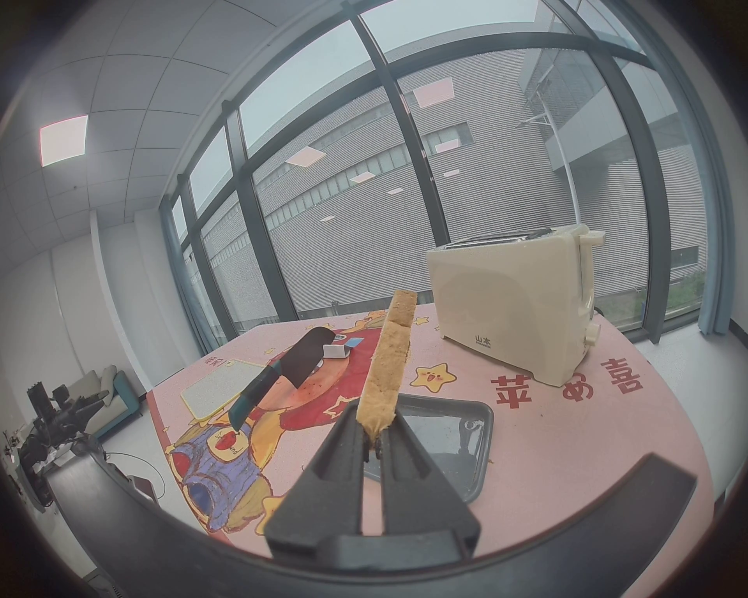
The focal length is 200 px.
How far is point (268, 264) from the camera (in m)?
1.69
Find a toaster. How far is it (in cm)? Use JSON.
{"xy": [512, 298], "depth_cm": 19.7}
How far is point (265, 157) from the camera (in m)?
1.39
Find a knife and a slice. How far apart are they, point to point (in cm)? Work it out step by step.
Knife: pixel (300, 360), depth ≈ 34.8 cm
Slice: pixel (378, 401), depth ≈ 7.1 cm
Difference in the image plane ≈ 15.4 cm
Depth difference = 34.8 − 7.1 = 27.7 cm
Distance = √(difference in the image plane² + depth difference²) = √(15.4² + 27.7²) = 31.7 cm
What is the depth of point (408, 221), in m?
1.19
